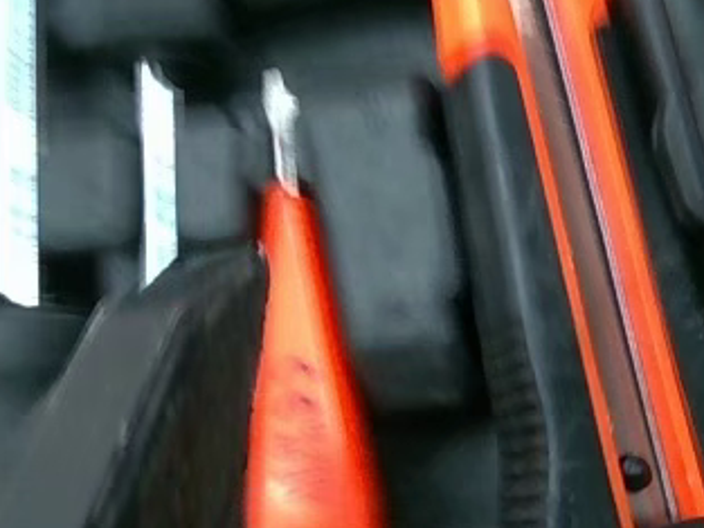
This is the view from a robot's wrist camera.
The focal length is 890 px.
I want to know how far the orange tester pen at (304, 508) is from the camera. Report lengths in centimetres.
12 centimetres
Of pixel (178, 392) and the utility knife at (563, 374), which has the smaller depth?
Pixel (178, 392)
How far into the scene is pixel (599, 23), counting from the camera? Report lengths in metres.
0.13 metres
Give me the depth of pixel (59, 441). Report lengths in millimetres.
65 millimetres
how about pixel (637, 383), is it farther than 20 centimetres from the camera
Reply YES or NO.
NO
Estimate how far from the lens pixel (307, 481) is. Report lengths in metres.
0.12 metres
